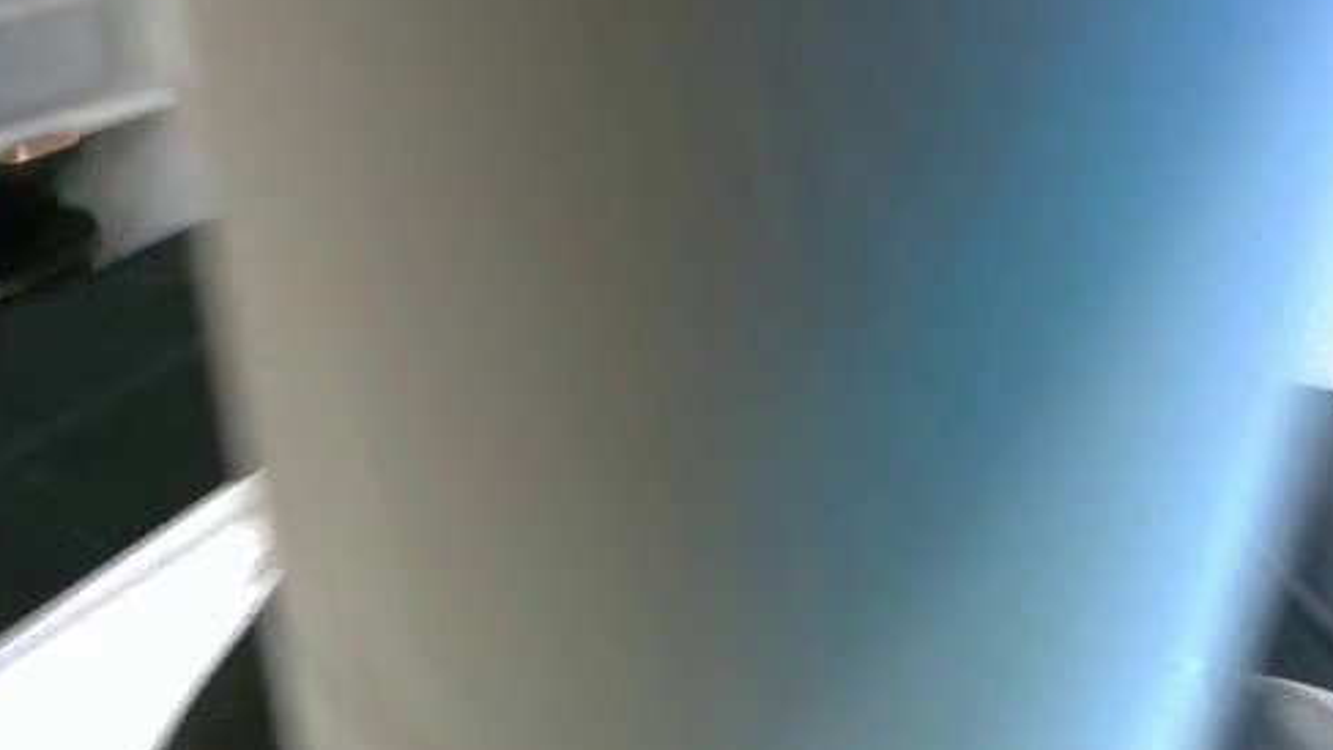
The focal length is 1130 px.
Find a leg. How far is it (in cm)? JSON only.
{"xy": [759, 354], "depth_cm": 5.3}
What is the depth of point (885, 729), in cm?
5.9
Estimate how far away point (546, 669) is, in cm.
6.0
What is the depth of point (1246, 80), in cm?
4.8
